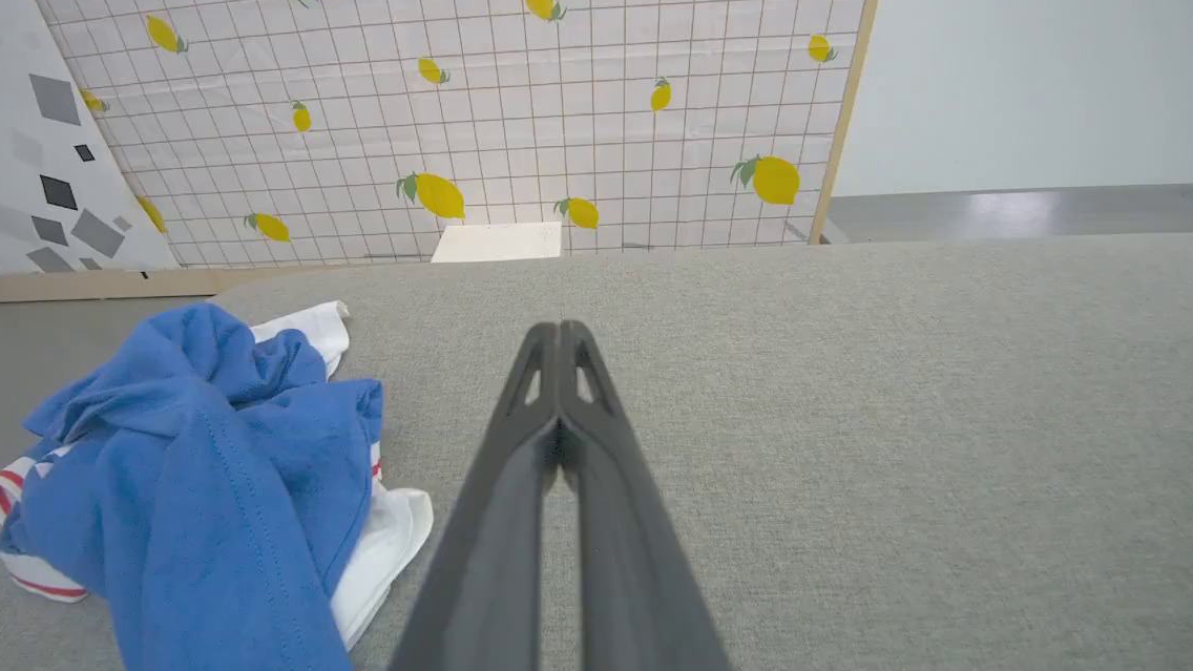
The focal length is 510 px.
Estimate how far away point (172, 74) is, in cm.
81.4
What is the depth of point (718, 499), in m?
0.232
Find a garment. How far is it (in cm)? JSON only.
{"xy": [197, 481], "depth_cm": 18.8}
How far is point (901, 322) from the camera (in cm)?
32.1
